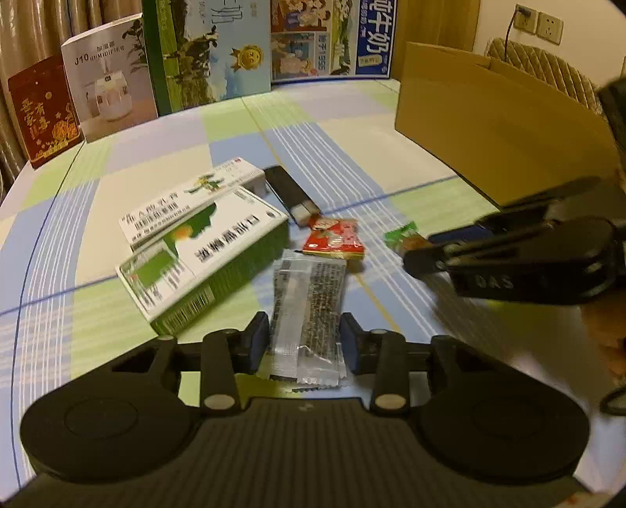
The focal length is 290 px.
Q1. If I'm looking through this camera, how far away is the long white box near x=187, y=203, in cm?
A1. 21.2

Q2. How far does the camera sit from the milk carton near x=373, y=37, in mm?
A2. 476

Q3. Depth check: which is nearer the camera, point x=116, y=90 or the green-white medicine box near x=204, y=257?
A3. green-white medicine box near x=204, y=257

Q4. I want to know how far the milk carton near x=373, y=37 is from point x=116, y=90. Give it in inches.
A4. 19.3

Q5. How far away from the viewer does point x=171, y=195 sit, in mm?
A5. 220

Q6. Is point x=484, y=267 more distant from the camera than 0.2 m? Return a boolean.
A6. False

